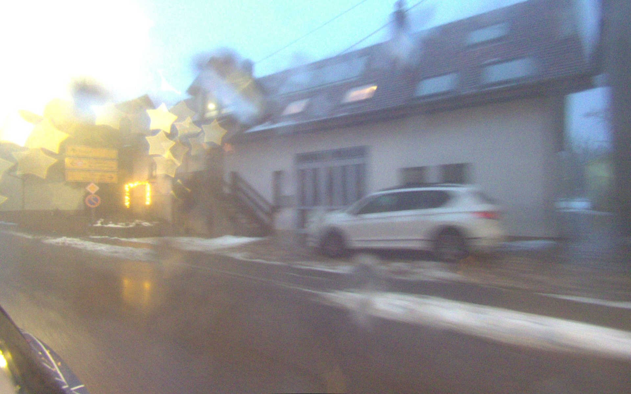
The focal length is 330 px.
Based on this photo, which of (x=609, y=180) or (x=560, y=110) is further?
(x=609, y=180)

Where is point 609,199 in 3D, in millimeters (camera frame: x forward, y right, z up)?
(13103, 11945, -156)

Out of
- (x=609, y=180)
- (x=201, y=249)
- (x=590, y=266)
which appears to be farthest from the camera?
(x=609, y=180)

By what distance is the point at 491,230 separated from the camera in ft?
21.7

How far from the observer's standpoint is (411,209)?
7318mm

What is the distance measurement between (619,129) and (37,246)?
21.1 metres

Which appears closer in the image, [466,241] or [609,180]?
[466,241]

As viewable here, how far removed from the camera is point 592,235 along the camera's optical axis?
7.89 metres

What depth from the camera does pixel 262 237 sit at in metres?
12.6

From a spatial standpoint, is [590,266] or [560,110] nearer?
[590,266]

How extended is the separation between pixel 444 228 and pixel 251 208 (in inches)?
326

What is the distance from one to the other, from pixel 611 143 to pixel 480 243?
9276mm

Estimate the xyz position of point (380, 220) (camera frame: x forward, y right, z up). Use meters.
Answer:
(7.61, 1.63, -0.55)

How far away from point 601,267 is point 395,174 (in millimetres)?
5353

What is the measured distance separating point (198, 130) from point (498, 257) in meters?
10.8

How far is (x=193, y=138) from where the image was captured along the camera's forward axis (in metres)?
12.9

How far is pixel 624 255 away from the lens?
21.0 ft

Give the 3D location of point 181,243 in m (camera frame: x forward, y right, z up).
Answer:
(11.96, -4.71, -1.67)

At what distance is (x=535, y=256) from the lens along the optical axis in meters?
8.16

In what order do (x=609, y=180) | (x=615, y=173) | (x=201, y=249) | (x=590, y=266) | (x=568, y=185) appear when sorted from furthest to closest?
(x=609, y=180) > (x=615, y=173) > (x=201, y=249) > (x=568, y=185) > (x=590, y=266)

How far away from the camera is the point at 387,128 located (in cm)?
1031

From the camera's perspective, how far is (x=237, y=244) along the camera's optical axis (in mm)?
10905

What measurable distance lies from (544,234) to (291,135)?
8202mm
